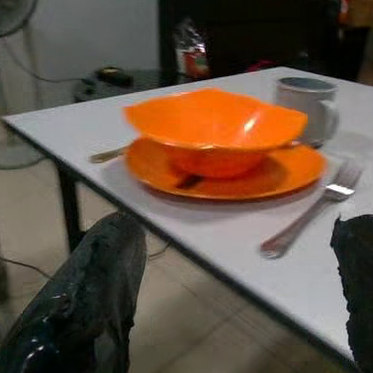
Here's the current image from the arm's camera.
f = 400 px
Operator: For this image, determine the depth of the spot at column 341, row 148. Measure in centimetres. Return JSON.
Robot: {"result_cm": 54.0}
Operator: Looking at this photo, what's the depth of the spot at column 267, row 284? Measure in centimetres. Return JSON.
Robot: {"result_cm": 30.1}
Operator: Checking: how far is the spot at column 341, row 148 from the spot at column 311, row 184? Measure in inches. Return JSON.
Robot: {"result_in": 5.4}
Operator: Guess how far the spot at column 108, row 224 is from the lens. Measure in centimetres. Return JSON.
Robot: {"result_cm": 8.9}
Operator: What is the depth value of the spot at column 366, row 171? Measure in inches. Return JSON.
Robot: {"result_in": 18.8}
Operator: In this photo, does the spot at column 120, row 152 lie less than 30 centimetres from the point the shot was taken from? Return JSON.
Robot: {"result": false}
